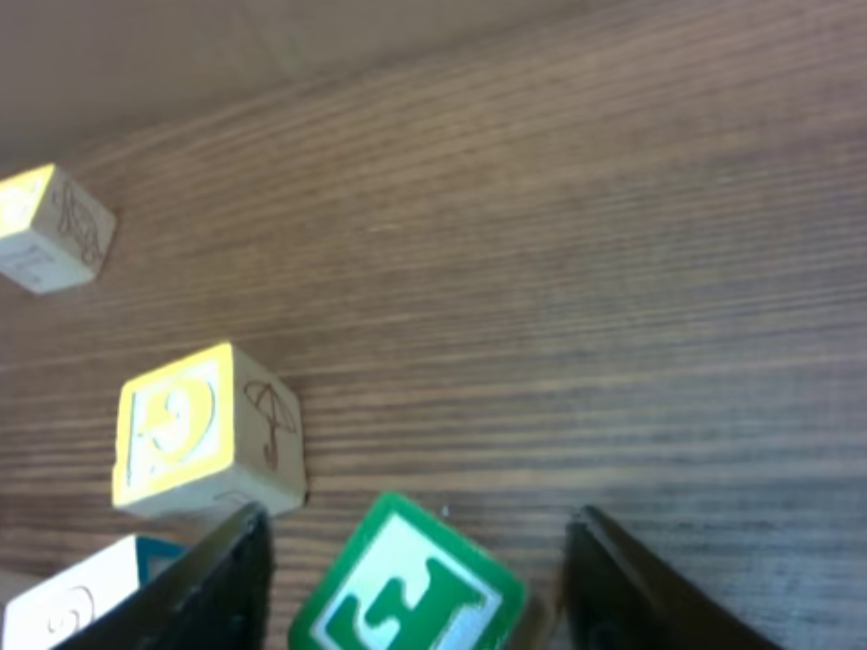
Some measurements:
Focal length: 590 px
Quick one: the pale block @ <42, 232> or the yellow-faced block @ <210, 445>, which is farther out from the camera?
The pale block
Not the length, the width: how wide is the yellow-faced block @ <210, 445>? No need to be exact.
Around 41 mm
